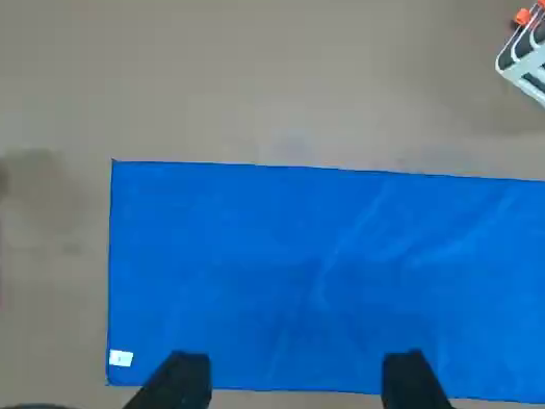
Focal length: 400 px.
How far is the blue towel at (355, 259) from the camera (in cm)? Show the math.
Real size ~ 33.7 cm
Opposite edges: (350, 391), (360, 171)
Size in the image = sqrt((360 - 350)**2 + (391 - 171)**2) = 220 px
Distance = focal length * real size / size in the image = 400 * 33.7 / 220 = 61.3 cm
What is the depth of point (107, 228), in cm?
60.1
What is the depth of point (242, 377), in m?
0.617
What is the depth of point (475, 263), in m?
0.610
